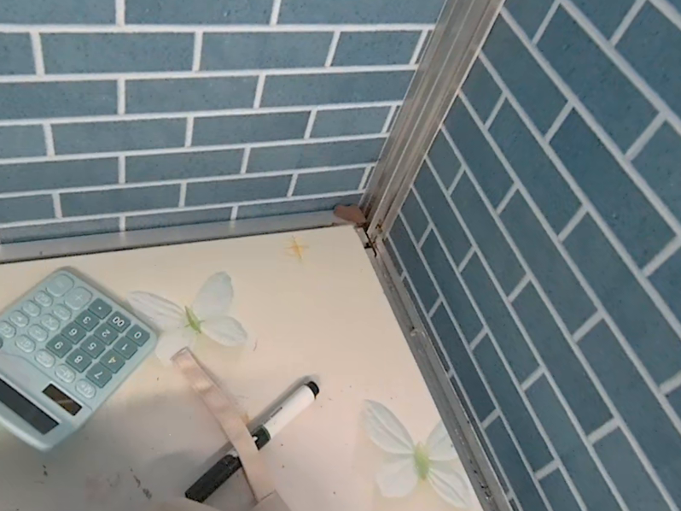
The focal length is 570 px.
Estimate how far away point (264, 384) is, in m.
0.546
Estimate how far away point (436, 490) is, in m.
0.520
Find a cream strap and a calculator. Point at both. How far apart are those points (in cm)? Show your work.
Cream strap: pixel (200, 378), depth ~ 53.5 cm
Calculator: pixel (47, 361), depth ~ 49.3 cm
Gap across the image ~ 13.0 cm
Depth gap = 53.5 - 49.3 = 4.2 cm
Total distance = sqrt(gap across the image**2 + depth gap**2) = sqrt(13.0**2 + 4.2**2) = 13.7 cm
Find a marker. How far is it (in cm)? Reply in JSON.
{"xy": [303, 393], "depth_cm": 54.1}
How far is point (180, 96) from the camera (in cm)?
52.1
